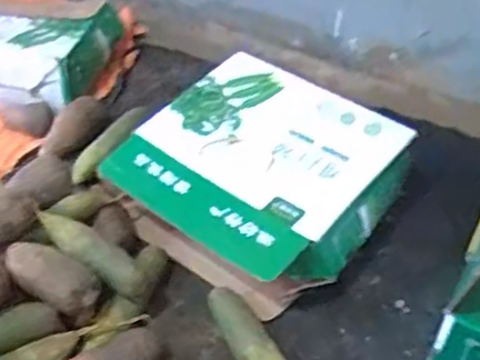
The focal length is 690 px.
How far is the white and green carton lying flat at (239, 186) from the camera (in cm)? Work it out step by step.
Opposite edges: (145, 120), (347, 266)
Real size ≈ 39.1 cm
Size in the image = √((347 - 145)² + (266 - 120)²) = 249 px
Distance from the camera = focal length × real size / size in the image = 690 × 39.1 / 249 = 108.3 cm
